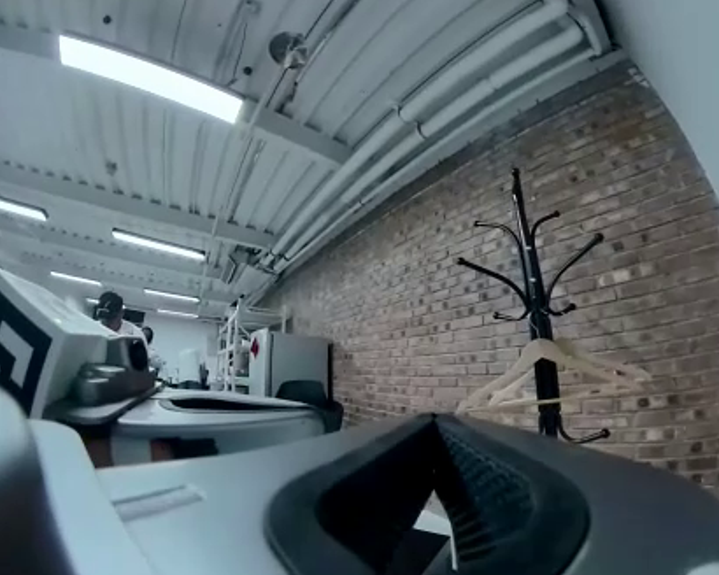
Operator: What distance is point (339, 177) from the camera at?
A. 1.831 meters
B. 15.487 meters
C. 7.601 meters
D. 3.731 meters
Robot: A
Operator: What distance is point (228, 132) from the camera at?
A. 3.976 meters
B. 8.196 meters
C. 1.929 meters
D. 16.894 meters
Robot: C
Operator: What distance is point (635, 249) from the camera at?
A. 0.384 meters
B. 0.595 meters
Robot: B
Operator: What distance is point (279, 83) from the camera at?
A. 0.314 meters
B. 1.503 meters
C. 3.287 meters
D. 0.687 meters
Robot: B
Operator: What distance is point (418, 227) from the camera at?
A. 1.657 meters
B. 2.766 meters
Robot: A
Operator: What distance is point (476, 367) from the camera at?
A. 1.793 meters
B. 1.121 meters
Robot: B
